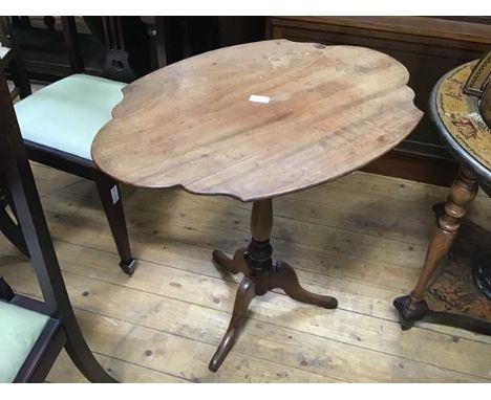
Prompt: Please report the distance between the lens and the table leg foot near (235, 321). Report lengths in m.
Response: 2.217 meters.

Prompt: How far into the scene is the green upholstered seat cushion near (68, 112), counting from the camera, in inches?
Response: 89.6 inches.

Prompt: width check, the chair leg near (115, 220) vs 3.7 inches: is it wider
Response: No.

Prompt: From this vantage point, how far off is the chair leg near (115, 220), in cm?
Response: 235.4 centimeters.

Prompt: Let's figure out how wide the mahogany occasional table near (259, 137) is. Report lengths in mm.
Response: 762 millimeters.

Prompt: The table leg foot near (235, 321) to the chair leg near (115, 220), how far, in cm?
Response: 48.3 centimeters.

